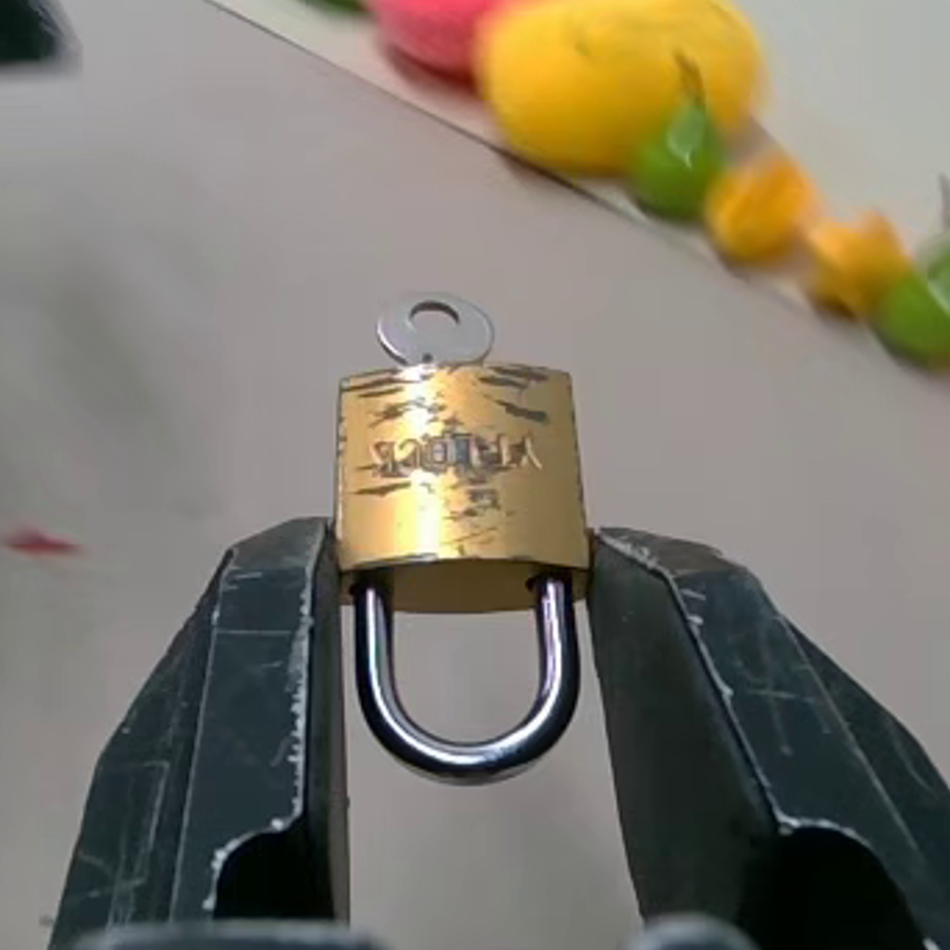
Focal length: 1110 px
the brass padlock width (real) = 1 inch
